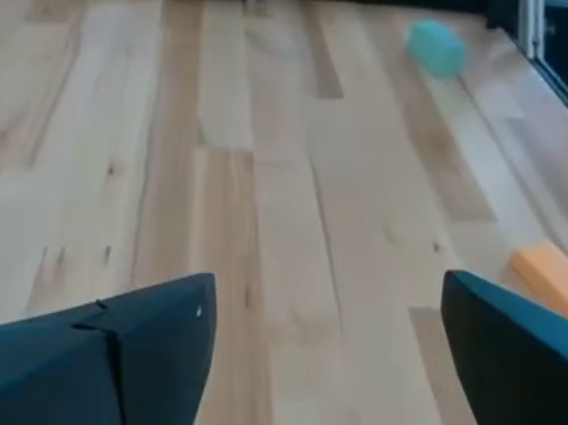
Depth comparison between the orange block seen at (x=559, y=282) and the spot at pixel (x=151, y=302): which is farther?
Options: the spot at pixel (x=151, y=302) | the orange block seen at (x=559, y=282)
the orange block seen at (x=559, y=282)

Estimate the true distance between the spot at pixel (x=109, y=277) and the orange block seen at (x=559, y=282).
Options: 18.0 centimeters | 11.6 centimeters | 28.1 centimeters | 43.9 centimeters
28.1 centimeters

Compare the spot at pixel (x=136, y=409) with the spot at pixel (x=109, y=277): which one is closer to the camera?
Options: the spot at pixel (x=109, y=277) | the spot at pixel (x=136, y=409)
the spot at pixel (x=136, y=409)

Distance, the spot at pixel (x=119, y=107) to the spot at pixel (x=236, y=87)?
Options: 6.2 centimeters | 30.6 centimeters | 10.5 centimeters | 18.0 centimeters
10.5 centimeters

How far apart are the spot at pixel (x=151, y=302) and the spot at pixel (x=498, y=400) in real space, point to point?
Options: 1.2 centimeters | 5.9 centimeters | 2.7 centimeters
5.9 centimeters

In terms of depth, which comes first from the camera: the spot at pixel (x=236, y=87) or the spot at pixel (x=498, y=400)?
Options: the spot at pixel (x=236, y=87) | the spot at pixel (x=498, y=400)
the spot at pixel (x=498, y=400)

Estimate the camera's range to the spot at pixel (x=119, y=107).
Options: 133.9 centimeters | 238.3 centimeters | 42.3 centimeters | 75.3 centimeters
42.3 centimeters

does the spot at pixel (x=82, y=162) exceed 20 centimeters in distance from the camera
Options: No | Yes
Yes

